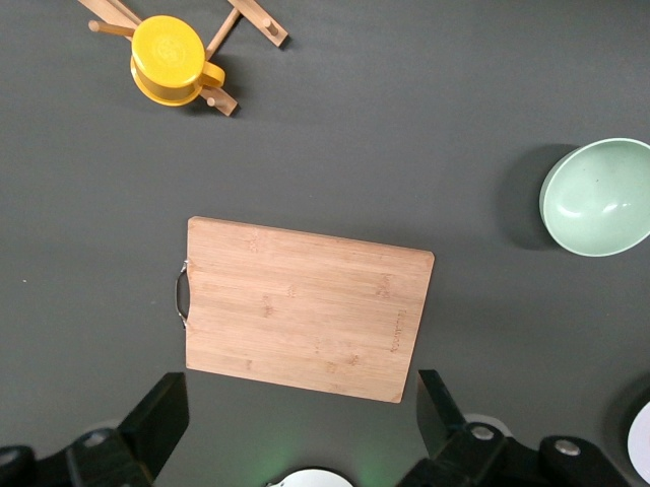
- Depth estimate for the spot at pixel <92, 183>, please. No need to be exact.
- 21 inches
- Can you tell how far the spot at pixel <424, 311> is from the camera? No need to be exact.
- 22 inches
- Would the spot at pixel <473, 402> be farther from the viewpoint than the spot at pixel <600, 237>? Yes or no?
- yes
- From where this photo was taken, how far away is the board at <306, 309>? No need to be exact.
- 22 inches
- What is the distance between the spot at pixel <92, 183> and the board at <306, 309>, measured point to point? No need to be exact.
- 13 inches
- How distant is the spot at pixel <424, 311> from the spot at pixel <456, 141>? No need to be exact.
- 9 inches
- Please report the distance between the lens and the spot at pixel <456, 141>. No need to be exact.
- 19 inches
